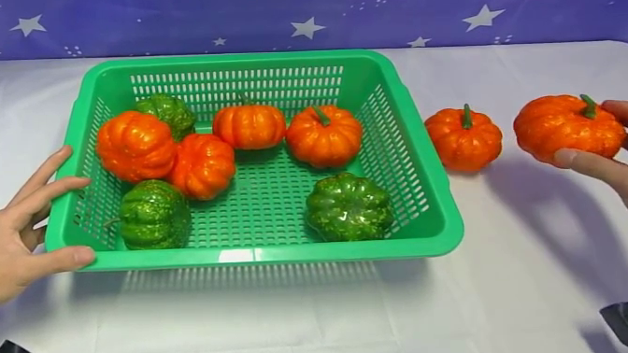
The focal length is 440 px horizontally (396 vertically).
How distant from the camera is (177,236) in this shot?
1.336ft

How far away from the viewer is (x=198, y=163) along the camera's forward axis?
0.44m

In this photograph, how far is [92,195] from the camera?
0.40 m

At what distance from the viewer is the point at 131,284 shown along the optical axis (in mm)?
428

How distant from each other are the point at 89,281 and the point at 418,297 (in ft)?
1.06

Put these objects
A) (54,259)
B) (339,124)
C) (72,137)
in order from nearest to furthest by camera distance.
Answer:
1. (54,259)
2. (72,137)
3. (339,124)

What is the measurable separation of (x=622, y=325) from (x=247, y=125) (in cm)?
36.1

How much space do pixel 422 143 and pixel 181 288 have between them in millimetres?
281

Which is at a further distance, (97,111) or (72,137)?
(97,111)

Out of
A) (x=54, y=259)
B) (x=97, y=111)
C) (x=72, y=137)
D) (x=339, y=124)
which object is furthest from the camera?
(x=339, y=124)

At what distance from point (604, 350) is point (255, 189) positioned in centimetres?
34.8

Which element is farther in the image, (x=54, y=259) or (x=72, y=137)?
(x=72, y=137)

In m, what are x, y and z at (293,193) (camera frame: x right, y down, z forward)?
(-0.025, 0.021, 0.511)

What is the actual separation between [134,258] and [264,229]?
0.17m

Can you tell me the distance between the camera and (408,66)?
0.67 meters

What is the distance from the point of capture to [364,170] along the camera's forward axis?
20.61 inches

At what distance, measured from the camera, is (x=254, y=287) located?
1.479 ft

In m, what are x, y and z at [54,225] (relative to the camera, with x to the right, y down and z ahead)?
(-0.216, 0.049, 0.341)

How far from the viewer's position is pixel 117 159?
15.73 inches

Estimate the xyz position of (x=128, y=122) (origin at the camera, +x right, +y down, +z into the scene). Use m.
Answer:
(-0.176, -0.056, 0.392)

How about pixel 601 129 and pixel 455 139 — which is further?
pixel 455 139

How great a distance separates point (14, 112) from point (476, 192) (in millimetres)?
590

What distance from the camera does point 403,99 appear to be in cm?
47.5
